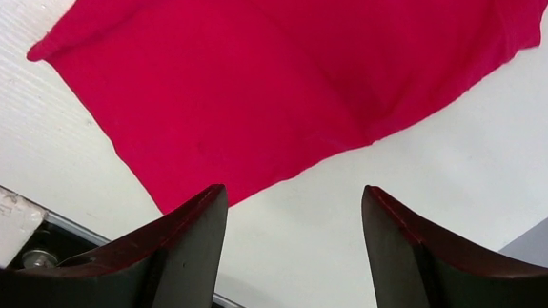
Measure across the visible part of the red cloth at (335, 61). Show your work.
Physical size: about 31.1 cm
Edge pixels: (49, 61), (506, 61)
Apparent size = 506 - 49 = 457 px
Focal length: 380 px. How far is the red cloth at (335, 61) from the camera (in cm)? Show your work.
Depth = focal length * physical size / apparent size = 380 * 31.1 / 457 = 25.9 cm
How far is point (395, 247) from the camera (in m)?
0.096
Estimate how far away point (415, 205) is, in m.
0.334
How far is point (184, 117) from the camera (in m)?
0.272
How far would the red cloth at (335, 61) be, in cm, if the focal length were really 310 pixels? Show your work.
Depth = focal length * physical size / apparent size = 310 * 31.1 / 457 = 21.1 cm
